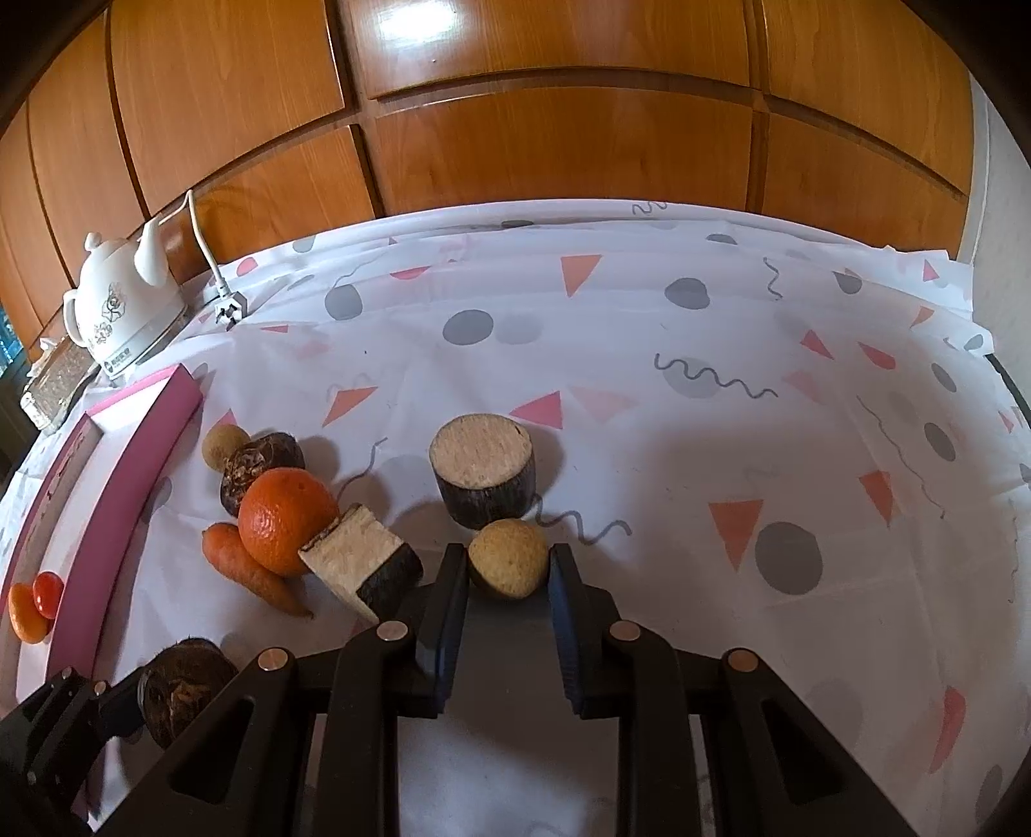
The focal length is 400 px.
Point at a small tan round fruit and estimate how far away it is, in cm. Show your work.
Pixel: (510, 559)
Endpoints: (508, 519), (508, 600)
Size in pixels = 600 - 519 = 81 px
True size ≈ 2.4 cm
Depth = focal length × true size / size in pixels = 400 × 2.4 / 81 = 11.9 cm
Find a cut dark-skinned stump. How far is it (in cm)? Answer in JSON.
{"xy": [484, 474], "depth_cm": 12.6}
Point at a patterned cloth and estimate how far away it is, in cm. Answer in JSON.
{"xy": [774, 451], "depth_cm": 14.4}
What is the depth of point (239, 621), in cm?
11.6
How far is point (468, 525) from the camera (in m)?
0.138
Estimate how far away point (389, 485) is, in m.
0.157
